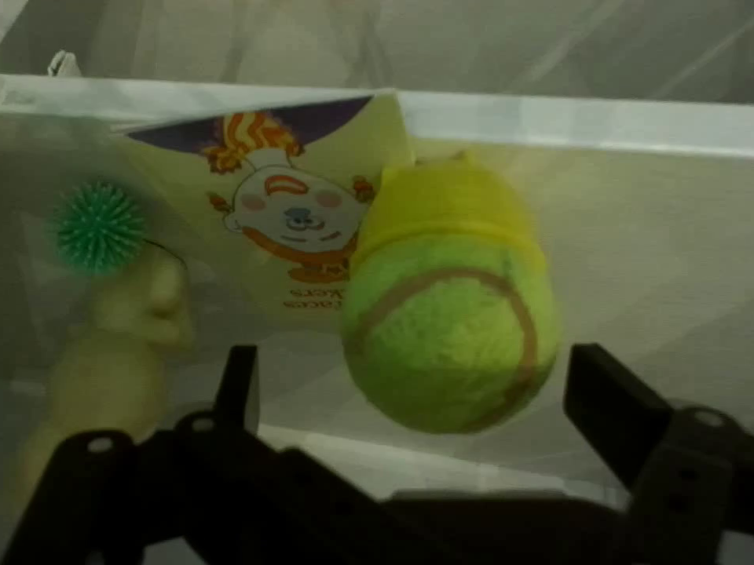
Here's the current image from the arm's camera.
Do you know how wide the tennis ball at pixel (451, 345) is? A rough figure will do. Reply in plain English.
A gripper closing on the tennis ball at pixel (451, 345) needs an opening of about 6 cm.
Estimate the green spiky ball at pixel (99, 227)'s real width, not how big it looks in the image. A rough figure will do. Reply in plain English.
The green spiky ball at pixel (99, 227) is roughly 4 cm across.
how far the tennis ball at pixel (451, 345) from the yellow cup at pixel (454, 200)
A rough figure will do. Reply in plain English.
A straight line from the tennis ball at pixel (451, 345) to the yellow cup at pixel (454, 200) would be 4 cm long.
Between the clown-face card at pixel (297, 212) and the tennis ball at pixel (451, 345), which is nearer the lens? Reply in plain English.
Looking at the tennis ball at pixel (451, 345) and the clown-face card at pixel (297, 212), what sits nearer the lens is the tennis ball.
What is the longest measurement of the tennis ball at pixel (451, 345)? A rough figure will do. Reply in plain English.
Along its longest axis, the tennis ball at pixel (451, 345) measures 8 cm.
